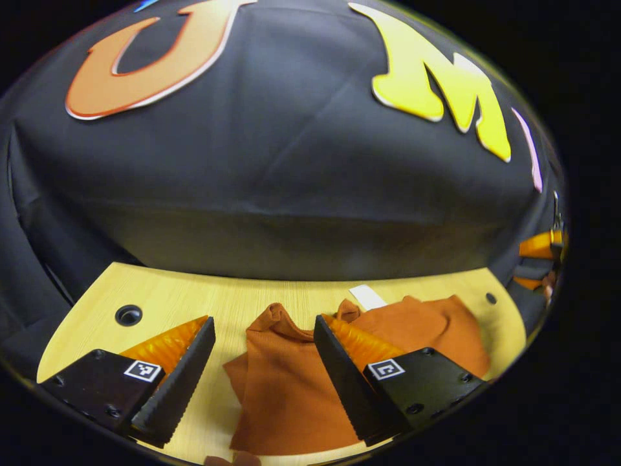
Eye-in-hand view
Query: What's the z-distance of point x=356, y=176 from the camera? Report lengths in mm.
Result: Around 249 mm.
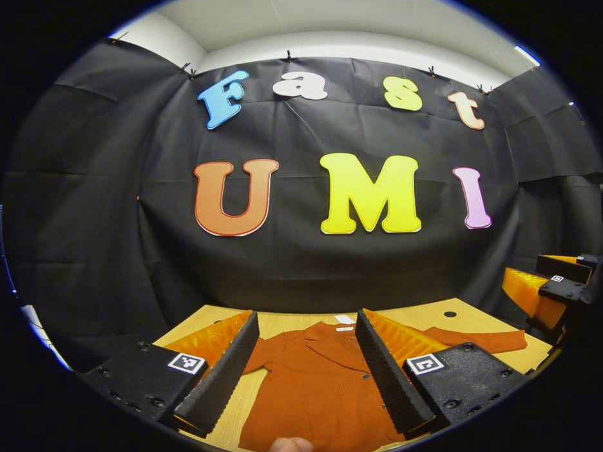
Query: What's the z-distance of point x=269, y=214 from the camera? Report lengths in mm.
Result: Around 607 mm.
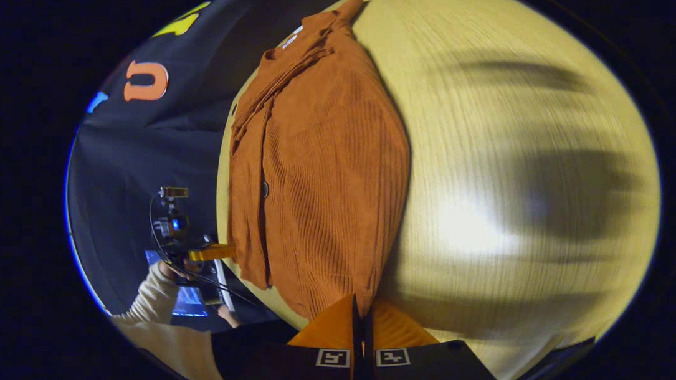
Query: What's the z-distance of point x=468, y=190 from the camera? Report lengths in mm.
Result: Around 87 mm.
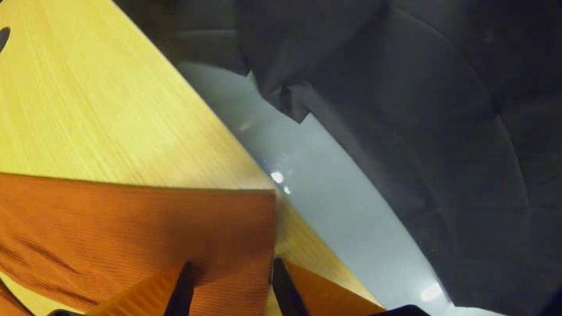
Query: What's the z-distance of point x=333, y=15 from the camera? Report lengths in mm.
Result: Around 454 mm.
